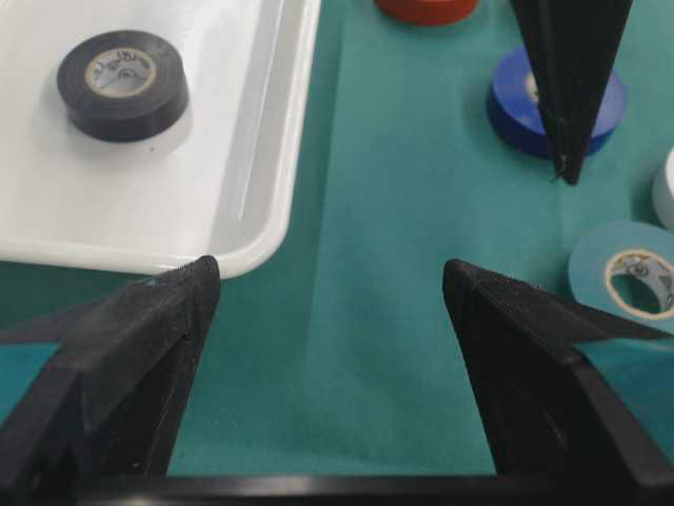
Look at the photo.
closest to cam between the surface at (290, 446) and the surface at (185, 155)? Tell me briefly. The surface at (290, 446) is closer.
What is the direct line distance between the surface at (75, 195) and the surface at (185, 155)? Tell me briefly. I'd say 0.060 m.
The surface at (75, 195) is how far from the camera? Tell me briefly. I'd say 0.342 m.
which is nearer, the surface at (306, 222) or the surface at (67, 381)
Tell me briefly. Should be the surface at (67, 381).
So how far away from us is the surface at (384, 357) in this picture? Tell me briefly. Its depth is about 0.306 m.
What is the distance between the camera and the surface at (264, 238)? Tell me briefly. Roughly 0.286 m.
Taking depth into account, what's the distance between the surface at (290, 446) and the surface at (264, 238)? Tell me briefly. My estimate is 0.088 m.
